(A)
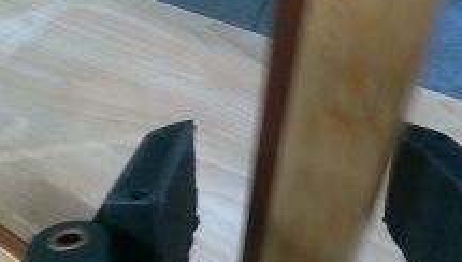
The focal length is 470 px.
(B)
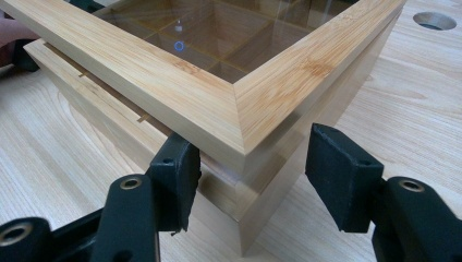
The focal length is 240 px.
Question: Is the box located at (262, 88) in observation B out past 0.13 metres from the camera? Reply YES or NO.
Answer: NO

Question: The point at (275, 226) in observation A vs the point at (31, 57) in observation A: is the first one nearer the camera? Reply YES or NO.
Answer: YES

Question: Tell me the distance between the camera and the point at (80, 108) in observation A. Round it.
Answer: The point at (80, 108) in observation A sits about 0.35 metres away.

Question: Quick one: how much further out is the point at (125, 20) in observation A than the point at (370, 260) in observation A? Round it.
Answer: Something like 0.16 metres.

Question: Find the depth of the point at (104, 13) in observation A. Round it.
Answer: Looks like 0.42 metres.

